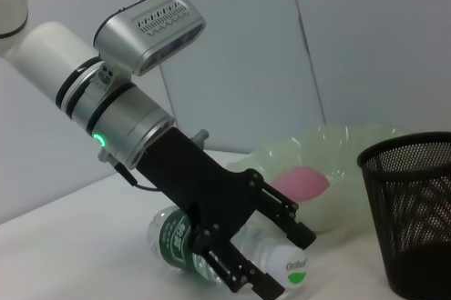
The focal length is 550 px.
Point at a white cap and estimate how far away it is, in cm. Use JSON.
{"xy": [287, 264], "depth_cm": 44.1}
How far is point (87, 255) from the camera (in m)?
0.657
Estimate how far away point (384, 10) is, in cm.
59.2
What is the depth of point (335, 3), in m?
0.642
